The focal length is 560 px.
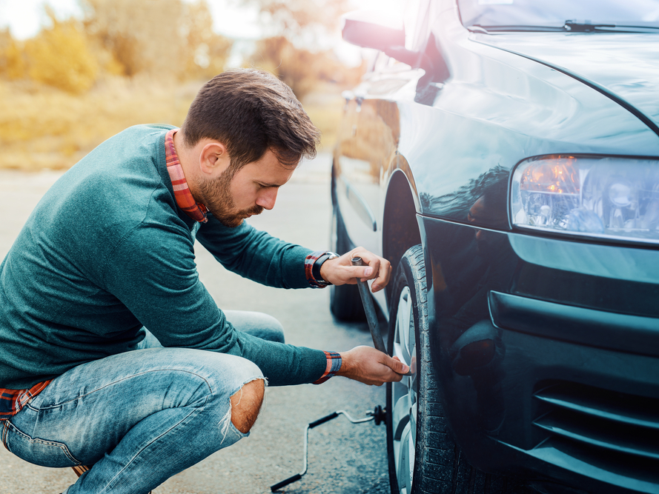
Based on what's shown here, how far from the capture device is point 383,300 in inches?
80.0

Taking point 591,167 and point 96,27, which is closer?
point 591,167

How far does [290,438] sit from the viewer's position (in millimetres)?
2144

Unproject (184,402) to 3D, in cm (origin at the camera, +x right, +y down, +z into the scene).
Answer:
(-37, 40, 145)

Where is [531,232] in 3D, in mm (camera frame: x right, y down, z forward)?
(384, -28, 1059)

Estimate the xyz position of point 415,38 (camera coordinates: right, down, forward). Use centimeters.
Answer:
(31, -76, 205)

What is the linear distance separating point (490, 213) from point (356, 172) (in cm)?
154

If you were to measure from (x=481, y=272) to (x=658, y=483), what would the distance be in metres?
0.49

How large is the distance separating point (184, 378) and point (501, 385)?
808 millimetres

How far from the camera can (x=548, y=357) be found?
3.38 ft

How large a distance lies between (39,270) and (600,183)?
1336 millimetres

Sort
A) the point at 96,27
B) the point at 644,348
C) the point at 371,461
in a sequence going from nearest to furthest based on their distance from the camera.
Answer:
the point at 644,348 → the point at 371,461 → the point at 96,27

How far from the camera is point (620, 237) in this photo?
0.99 meters

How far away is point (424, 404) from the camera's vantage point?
131 centimetres

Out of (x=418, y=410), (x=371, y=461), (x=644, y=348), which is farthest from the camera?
(x=371, y=461)

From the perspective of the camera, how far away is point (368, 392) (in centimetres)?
252

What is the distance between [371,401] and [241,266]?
33.9 inches

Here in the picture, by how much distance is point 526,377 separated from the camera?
3.50 feet

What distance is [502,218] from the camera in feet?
3.61

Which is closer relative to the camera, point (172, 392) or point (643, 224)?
point (643, 224)

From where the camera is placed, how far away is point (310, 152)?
161cm

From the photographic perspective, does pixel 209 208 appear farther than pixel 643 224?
Yes

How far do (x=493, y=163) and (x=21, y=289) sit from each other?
1.22 meters
